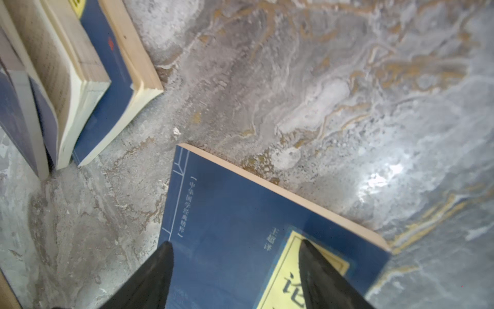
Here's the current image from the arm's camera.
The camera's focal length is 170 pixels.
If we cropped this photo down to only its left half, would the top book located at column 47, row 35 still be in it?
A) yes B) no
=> A)
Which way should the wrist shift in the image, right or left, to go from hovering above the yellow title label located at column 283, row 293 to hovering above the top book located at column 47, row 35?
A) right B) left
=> B)
